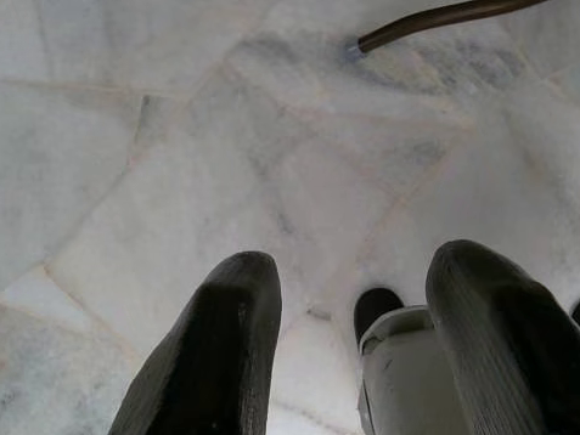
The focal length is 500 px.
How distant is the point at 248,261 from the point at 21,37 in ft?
2.654

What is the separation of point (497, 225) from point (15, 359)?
669mm

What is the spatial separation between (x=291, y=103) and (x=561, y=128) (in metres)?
0.357

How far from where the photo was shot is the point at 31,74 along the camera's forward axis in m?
0.738

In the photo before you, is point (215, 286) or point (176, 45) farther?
point (176, 45)

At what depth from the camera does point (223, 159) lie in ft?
2.238

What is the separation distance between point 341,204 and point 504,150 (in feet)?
0.735

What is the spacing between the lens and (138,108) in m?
0.707

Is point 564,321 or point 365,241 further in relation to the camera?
point 365,241

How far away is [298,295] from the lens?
25.46 inches

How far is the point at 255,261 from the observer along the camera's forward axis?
0.090 metres

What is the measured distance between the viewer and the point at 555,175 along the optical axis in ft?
2.039

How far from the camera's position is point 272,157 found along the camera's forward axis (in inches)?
26.50

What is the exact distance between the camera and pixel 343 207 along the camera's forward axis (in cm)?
65.1

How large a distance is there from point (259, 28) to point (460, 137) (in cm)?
31.3

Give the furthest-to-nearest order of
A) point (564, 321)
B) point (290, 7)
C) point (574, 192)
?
1. point (290, 7)
2. point (574, 192)
3. point (564, 321)

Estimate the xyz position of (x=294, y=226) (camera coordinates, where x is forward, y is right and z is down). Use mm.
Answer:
(658, 7, 12)

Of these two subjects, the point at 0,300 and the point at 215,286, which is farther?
the point at 0,300

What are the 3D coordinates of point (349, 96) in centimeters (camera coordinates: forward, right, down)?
(66.9, 8.1, -16.3)

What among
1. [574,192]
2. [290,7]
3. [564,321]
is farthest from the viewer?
[290,7]

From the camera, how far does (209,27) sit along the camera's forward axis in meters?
0.708

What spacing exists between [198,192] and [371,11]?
0.342 metres

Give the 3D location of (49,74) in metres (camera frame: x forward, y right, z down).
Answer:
(0.733, -0.342, -0.204)
